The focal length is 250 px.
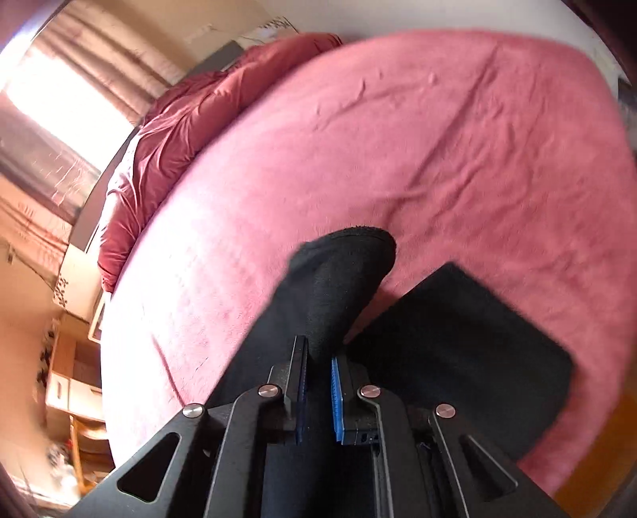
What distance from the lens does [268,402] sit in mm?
75

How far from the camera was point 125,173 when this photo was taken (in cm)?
72.3

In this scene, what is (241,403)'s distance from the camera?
0.073 metres

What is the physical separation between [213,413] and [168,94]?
69.43 inches

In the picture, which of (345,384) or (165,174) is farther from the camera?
(165,174)

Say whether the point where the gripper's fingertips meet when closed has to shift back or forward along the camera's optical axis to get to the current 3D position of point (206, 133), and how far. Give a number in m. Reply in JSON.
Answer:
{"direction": "forward", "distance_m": 0.637}

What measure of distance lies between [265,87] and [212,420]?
1.102 metres

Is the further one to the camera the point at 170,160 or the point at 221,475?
the point at 170,160

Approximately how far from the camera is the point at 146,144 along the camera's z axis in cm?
72.9

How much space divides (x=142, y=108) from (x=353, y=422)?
1.905m

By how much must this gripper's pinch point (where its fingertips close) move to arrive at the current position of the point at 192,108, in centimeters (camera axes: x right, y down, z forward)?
(-49.2, -70.5, 57.9)

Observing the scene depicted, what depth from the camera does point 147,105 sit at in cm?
101.7

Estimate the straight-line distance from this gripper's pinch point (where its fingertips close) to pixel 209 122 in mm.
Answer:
988

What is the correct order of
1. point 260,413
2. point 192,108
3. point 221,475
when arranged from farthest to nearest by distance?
point 192,108, point 260,413, point 221,475

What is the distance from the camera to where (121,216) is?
732 millimetres

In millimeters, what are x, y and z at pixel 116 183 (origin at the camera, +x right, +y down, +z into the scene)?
(-840, -398, 714)

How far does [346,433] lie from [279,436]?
2.2cm

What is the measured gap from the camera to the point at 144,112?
1009 millimetres

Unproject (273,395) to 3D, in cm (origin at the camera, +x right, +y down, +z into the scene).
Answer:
(-1.5, 4.1, 7.8)

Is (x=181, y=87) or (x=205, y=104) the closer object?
(x=205, y=104)

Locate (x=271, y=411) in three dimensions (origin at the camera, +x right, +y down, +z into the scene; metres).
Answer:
(-0.016, 0.046, 0.074)

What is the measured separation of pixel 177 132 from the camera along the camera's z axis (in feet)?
2.353

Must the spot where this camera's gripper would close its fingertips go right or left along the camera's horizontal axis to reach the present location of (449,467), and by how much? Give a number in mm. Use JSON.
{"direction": "right", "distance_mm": 35}

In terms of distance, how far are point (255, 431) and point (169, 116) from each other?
1258 mm

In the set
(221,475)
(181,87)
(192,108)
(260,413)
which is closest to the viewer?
(221,475)

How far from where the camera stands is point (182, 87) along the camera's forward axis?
1010 mm
